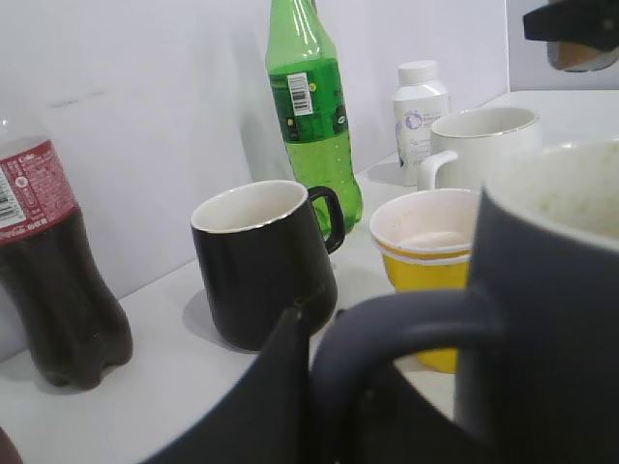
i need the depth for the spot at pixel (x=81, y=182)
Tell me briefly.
It's about 15.3 in away.
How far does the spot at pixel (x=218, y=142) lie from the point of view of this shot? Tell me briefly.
Maybe 18.2 in.
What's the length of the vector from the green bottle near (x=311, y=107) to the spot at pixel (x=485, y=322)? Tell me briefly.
It comes to 13.4 in.
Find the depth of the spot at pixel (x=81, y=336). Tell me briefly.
It's 12.1 in away.
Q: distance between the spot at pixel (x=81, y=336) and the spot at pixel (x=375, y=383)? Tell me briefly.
roughly 11.1 in
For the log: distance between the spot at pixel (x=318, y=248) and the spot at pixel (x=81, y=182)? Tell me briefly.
About 8.3 in.
